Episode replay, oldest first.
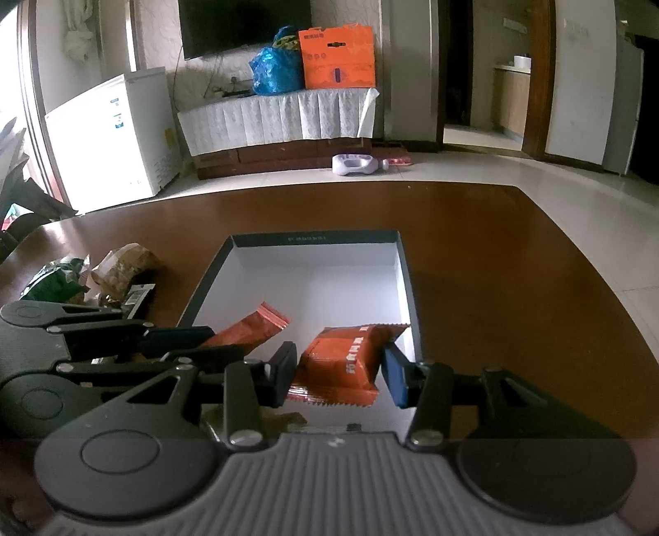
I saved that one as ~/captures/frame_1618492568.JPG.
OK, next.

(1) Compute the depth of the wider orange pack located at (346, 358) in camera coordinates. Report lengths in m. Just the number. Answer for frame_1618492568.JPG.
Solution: 0.120
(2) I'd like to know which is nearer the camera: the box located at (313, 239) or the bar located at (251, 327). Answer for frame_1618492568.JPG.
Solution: bar
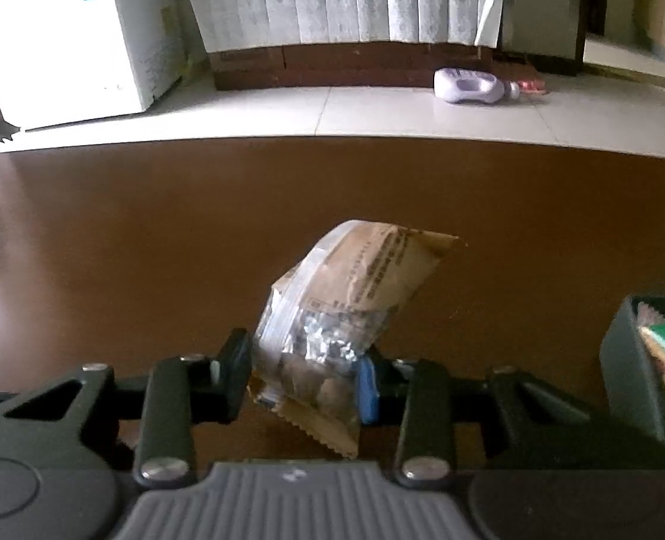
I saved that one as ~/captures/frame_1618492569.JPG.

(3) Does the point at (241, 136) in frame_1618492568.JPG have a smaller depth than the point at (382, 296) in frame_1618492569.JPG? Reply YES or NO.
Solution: NO
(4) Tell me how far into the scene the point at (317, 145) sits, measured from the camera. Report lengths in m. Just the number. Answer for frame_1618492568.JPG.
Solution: 1.705
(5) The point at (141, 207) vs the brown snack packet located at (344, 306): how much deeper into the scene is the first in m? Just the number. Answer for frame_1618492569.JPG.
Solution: 0.194
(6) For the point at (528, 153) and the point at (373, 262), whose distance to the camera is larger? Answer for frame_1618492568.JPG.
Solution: point at (528, 153)
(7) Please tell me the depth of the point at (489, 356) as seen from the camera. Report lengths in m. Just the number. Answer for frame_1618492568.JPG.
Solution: 0.212
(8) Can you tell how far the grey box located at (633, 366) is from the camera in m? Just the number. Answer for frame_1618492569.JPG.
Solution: 0.151
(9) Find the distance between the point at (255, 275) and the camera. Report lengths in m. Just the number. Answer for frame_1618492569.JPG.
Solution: 0.251
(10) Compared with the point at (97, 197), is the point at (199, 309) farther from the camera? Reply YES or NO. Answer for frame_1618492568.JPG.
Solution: NO
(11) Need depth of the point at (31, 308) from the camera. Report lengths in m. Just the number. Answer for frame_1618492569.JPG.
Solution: 0.236
